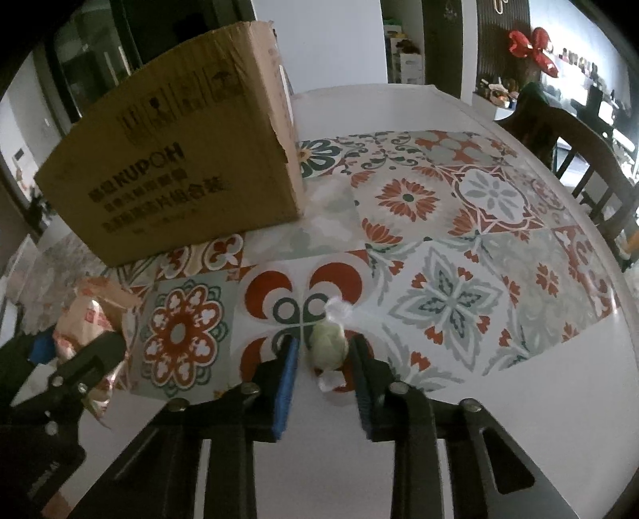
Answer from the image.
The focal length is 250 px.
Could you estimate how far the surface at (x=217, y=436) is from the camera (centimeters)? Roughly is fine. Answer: In this image, the depth of the surface at (x=217, y=436) is roughly 5 cm.
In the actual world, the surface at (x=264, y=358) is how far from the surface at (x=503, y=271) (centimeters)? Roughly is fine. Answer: The surface at (x=264, y=358) and the surface at (x=503, y=271) are 17 cm apart.
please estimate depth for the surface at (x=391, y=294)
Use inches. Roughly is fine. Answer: The surface at (x=391, y=294) appears at a camera distance of 6 in.
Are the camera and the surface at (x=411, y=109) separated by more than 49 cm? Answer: no
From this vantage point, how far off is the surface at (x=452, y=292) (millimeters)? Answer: Looking through the camera, the surface at (x=452, y=292) is about 139 mm away.
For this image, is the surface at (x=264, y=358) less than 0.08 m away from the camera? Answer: no
